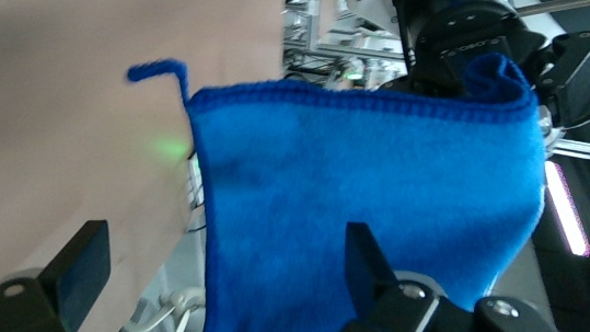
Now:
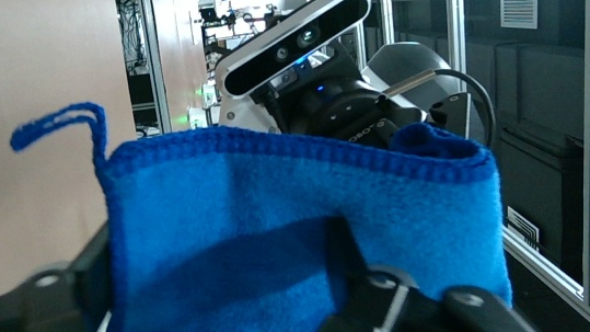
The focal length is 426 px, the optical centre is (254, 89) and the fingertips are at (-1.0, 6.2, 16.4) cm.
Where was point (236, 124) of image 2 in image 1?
[361, 8]
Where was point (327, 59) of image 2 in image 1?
out of view
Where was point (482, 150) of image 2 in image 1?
[526, 95]
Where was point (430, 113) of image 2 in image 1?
[552, 43]
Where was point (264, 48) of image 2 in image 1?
out of view
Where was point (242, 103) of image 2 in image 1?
out of view
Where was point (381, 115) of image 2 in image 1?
[501, 32]
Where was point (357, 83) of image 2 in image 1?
out of view
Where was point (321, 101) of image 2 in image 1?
[449, 3]
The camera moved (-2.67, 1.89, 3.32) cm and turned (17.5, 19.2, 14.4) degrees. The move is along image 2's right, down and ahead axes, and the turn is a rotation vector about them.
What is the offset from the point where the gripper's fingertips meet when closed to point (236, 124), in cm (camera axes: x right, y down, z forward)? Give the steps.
In image 1: (361, 8)
Lens distortion: small
Without the rotation = (361, 8) rotated by (-17.5, -19.2, -14.4) degrees = (210, 134)
Shift in x = 210 − 236 = -26 px
Pixels from centre = 210 − 254 = -44 px
Depth = (focal length × move right − pixels from centre × move ahead) ÷ shift = (426 × (-2.67) − (-44) × 3.32) ÷ (-26) = (-1137.42 − (-146.08)) ÷ (-26) = -991.34 ÷ (-26) = 38.1 cm
Right of the camera = (x − centre x) × depth ÷ focal length = (236 − 254) × 38.1 ÷ 426 = -1.6 cm
Down from the camera = (y − centre y) × depth ÷ focal length = (124 − 89) × 38.1 ÷ 426 = 3.1 cm
From the fingertips = (right, down, depth) − fingertips = (-1.6, 3.1, 38.1) − (-1.0, 6.2, 16.4) = (-0.6, -3.1, 21.7) cm
Would closing now pinch that exact spot? no
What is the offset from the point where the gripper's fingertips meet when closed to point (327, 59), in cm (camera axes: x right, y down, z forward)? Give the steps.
In image 1: out of view, so can't triangulate
Depth ≈ 34.7 cm
Right of the camera = (x − centre x) × depth ÷ focal length = (327 − 254) × 34.7 ÷ 426 = 5.9 cm
Down from the camera = (y − centre y) × depth ÷ focal length = (59 − 89) × 34.7 ÷ 426 = -2.4 cm
From the fingertips = (right, down, depth) − fingertips = (5.9, -2.4, 34.7) − (-1.0, 6.2, 16.4) = (6.9, -8.6, 18.3) cm
Would closing now pinch that exact spot? no
